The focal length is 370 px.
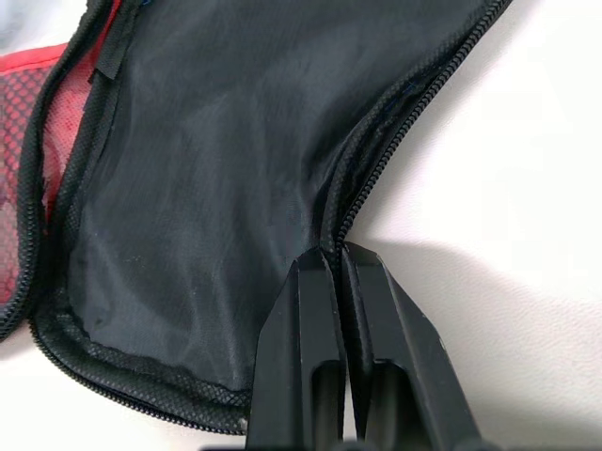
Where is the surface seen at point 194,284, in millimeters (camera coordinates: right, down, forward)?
(-29, 17, 105)

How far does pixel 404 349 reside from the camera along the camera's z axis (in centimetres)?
6.1

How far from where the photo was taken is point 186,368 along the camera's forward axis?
0.326 feet

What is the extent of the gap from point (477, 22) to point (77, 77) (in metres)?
0.156

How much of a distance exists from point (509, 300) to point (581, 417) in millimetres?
26

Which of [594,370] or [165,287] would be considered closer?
[594,370]

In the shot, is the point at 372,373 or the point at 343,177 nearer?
the point at 372,373

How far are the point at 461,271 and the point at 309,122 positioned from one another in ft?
0.177

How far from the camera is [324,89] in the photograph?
3.91 inches

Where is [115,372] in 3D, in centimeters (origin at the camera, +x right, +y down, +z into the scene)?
(-5.3, 4.3, 10.7)

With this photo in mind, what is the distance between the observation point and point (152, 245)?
0.118m

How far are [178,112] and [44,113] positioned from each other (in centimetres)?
7.3

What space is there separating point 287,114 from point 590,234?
0.263 ft

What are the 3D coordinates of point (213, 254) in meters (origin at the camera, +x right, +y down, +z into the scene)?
(-0.023, 0.008, 0.105)

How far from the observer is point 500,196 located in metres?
0.091

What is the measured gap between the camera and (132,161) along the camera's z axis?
136 millimetres

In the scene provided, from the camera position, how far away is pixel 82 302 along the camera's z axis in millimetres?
126

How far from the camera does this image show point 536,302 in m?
0.083

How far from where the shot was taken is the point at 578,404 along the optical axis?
0.076m

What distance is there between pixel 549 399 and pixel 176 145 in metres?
0.125
